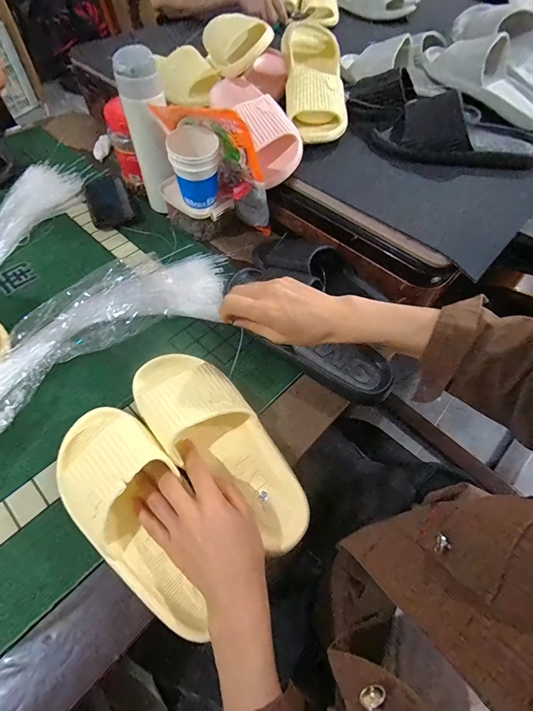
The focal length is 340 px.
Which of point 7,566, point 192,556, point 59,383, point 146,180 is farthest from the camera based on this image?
point 146,180

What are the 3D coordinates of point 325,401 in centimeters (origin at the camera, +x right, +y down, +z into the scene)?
(7.6, 5.9, 43.7)

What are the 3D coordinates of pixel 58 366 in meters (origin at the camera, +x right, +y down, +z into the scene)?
(-0.271, 0.015, 0.439)

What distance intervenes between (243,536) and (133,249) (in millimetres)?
494

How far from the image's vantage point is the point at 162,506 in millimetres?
329

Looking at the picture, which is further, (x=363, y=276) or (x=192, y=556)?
(x=363, y=276)

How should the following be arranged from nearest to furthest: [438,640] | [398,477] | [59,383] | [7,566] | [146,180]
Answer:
[438,640], [7,566], [59,383], [398,477], [146,180]

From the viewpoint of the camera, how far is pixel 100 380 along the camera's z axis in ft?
1.495

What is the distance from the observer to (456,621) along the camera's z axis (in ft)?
0.781

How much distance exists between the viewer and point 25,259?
0.568 meters

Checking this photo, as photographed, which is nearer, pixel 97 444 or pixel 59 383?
pixel 97 444

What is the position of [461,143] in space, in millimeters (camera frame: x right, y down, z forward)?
(316, -344, 547)

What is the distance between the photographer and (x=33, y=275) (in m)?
0.552

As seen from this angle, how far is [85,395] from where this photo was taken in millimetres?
445

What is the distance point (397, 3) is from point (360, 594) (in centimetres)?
138.3

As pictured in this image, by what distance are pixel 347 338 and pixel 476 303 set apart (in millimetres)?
139

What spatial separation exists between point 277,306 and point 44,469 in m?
0.321

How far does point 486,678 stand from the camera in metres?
0.202

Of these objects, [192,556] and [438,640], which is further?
[192,556]

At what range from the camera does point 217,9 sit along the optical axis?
0.895m

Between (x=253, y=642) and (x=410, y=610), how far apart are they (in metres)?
0.125

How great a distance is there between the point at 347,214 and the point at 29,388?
0.486 meters

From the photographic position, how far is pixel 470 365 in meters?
0.336
